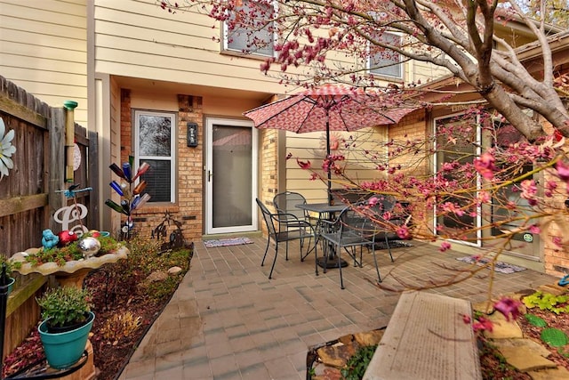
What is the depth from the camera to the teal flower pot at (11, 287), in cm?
139.5
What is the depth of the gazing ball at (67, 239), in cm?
215.0
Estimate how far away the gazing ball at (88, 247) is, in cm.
207.4
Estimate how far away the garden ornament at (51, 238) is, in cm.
206.6
